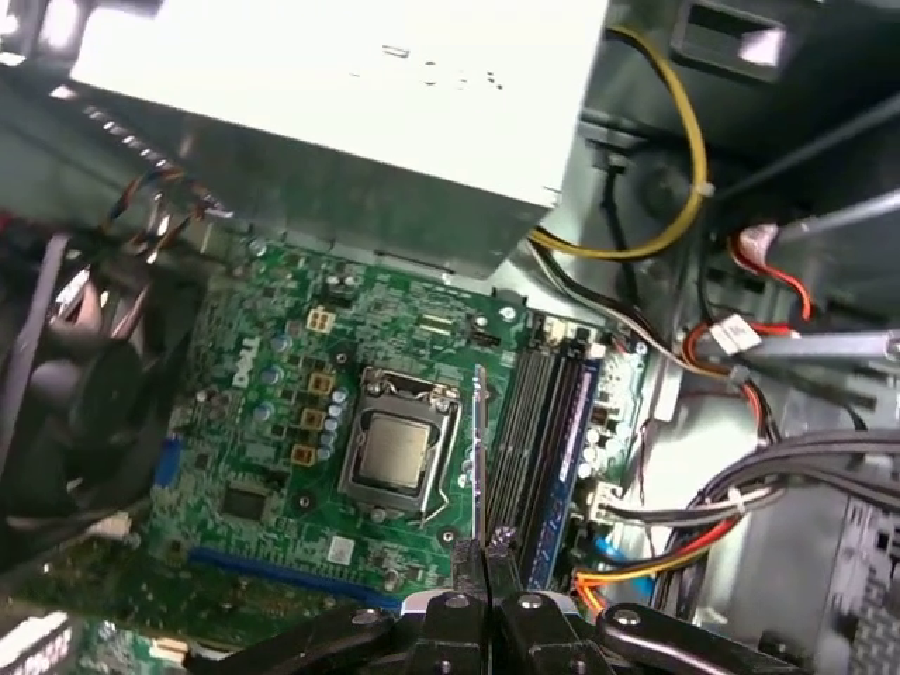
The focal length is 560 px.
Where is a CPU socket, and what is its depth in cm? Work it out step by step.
Location: (408, 415)
Endpoints: (387, 508), (413, 379)
Span in pixels = sqrt((413 - 387)^2 + (508 - 379)^2) = 132 px
True span: about 6.6 cm
Depth = focal length * true span / span in pixels = 560 * 6.6 / 132 = 28.0 cm
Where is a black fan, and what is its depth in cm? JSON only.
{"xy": [99, 348], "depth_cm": 17.5}
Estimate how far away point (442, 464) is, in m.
0.281
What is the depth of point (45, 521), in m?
0.172
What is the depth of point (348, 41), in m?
0.145
